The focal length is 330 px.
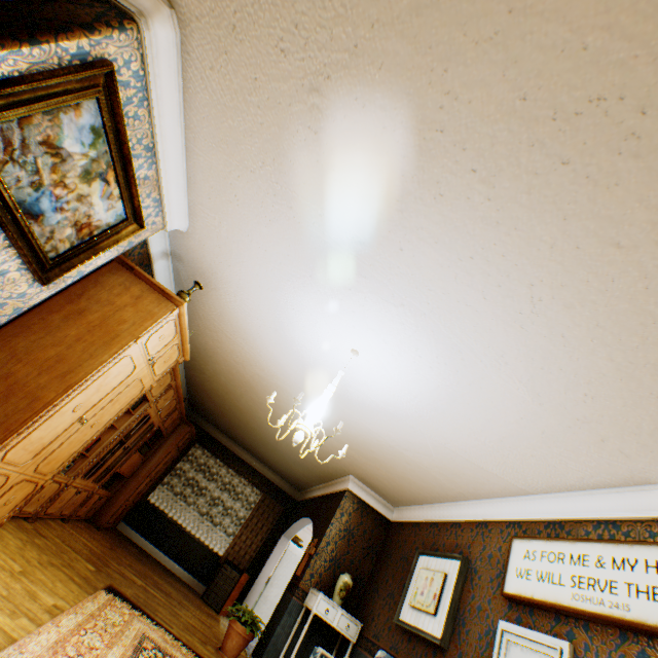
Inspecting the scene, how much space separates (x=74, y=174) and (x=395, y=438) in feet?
14.2

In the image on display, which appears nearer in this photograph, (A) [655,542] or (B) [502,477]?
(A) [655,542]

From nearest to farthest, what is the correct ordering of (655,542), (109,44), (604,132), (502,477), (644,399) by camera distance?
1. (604,132)
2. (109,44)
3. (644,399)
4. (655,542)
5. (502,477)

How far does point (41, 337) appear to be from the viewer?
9.86 ft

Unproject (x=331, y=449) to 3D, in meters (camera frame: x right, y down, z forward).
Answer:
(0.05, 2.23, 6.08)

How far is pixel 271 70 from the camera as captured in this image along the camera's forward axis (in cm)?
208

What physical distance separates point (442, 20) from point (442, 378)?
2.60 meters

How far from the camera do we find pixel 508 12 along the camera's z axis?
1412 millimetres

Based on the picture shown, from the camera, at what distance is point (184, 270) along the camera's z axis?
14.5ft

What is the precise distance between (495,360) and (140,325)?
11.0 ft

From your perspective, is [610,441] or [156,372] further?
[156,372]

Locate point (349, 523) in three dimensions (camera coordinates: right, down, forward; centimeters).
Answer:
(37, 364, 615)

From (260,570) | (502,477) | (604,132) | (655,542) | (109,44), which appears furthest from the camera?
(260,570)

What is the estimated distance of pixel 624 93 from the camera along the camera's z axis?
1.39m

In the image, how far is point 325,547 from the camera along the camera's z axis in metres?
5.84

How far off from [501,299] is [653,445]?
1.64 metres

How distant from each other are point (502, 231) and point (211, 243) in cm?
292

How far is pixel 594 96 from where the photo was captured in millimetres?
1443

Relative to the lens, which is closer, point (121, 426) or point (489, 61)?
point (489, 61)

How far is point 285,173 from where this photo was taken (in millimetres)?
2549

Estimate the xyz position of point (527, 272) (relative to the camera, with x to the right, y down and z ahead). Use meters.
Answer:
(1.27, -0.36, 2.10)

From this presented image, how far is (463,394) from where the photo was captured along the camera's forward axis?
10.5 ft

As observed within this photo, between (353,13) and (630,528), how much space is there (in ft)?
13.9
